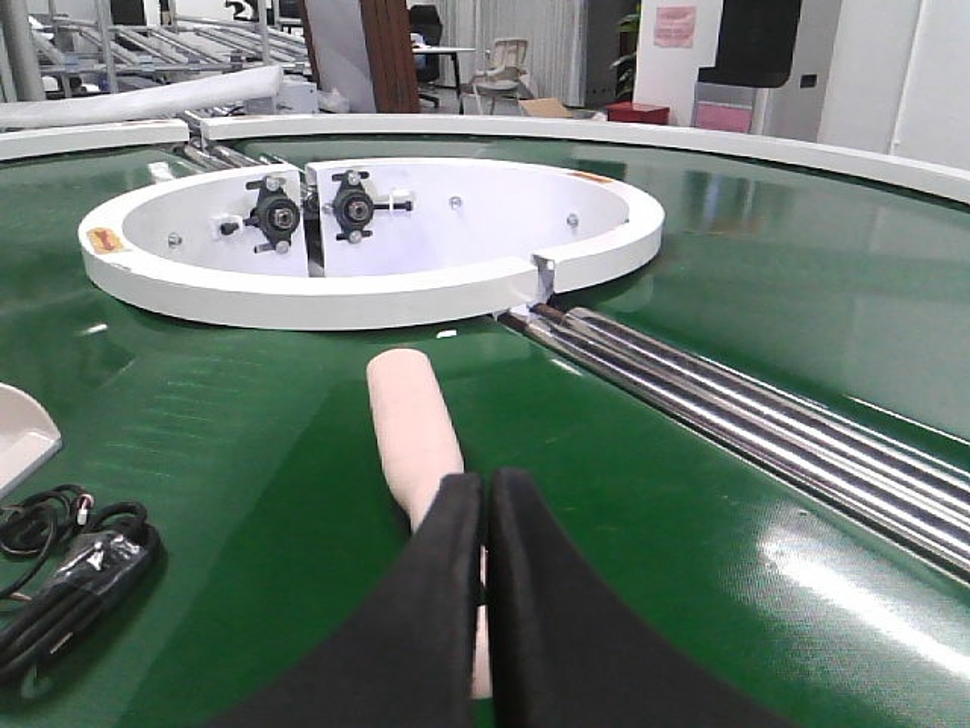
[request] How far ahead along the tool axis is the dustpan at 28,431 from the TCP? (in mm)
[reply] Around 309 millimetres forward.
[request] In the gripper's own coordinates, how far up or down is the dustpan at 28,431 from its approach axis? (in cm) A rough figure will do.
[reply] You'd move 14 centimetres down.
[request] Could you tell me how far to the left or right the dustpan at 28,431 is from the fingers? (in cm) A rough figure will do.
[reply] From here, 27 centimetres to the left.
